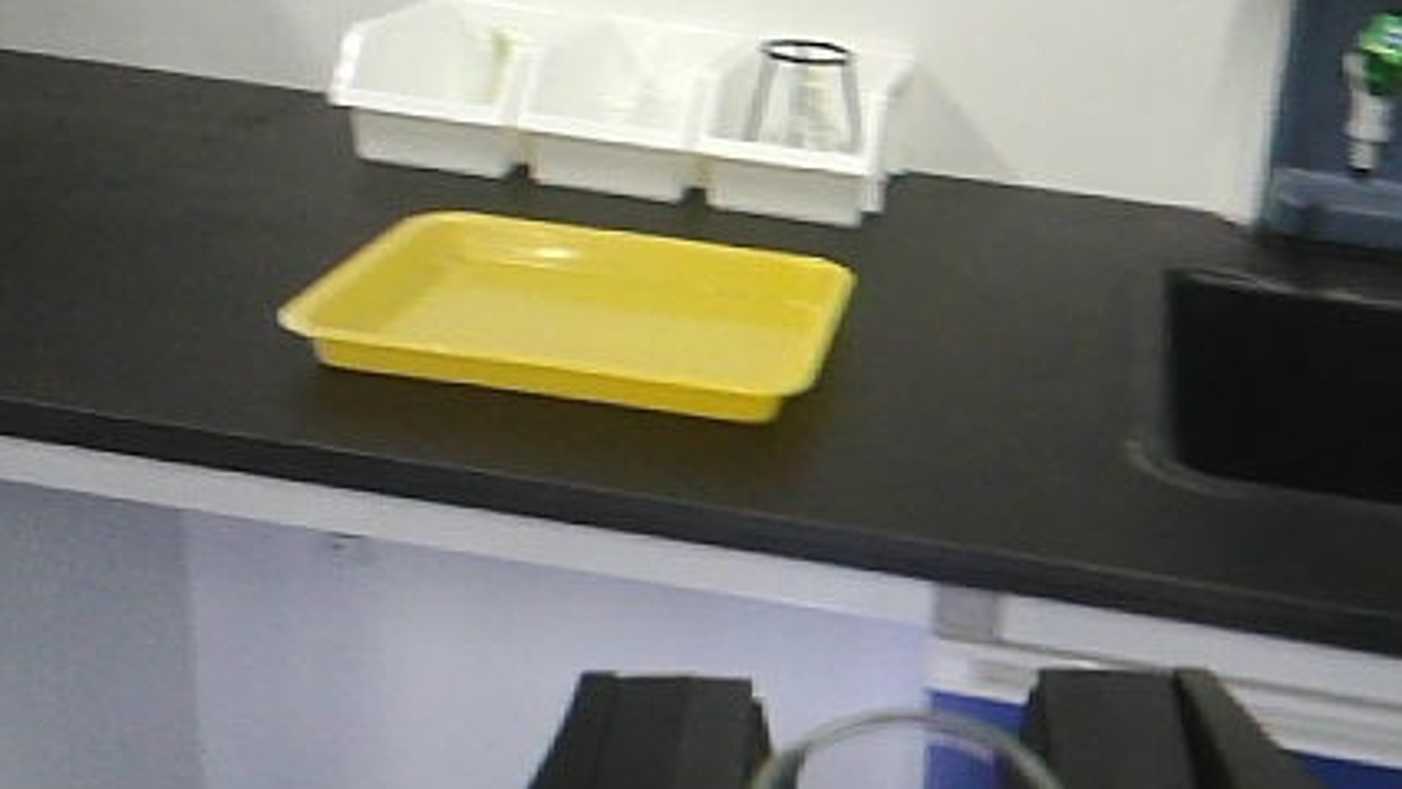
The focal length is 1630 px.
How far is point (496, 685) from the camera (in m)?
1.403
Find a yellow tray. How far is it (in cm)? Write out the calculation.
Pixel: (466, 298)
Edges: (320, 277), (827, 346)
Span in pixels = sqrt((827 - 320)^2 + (346 - 277)^2) = 512 px
Physical span: about 33.9 cm
Depth = focal length * physical span / span in pixels = 1630 * 33.9 / 512 = 107.9 cm
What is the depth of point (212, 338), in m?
1.051
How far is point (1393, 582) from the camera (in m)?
0.898
